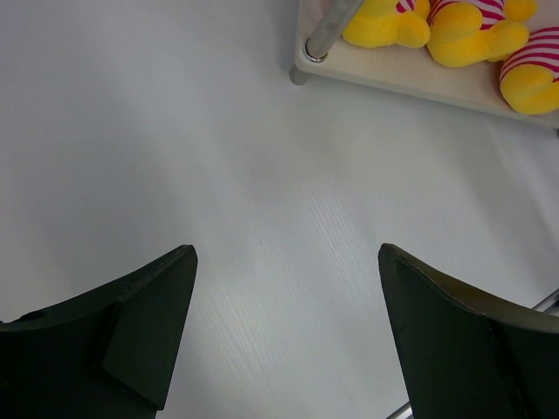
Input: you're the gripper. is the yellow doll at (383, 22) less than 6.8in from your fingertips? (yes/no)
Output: No
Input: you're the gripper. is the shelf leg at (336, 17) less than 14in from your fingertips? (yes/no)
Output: Yes
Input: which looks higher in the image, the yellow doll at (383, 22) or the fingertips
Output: The yellow doll at (383, 22)
